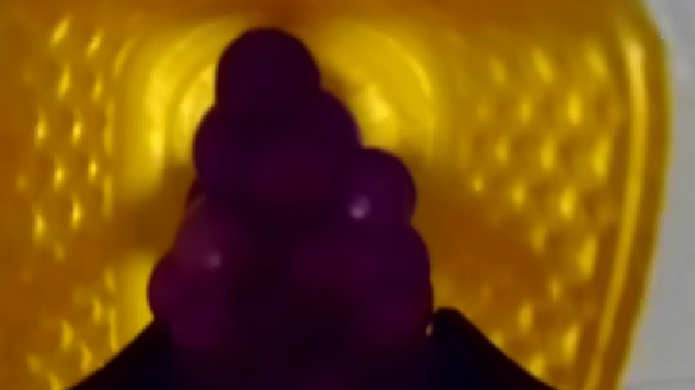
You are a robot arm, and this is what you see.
Input: From where this photo was taken, how far away is pixel (678, 282)?
Output: 9.9 inches
Input: Need depth of pixel (177, 163) from the camera.
Output: 7.7 inches
Input: please estimate depth for pixel (646, 266)
Output: 9.7 inches
Input: What is the depth value of pixel (694, 350)?
Output: 10.4 inches
Input: What's the depth of pixel (675, 114) in this frame?
Output: 9.2 inches
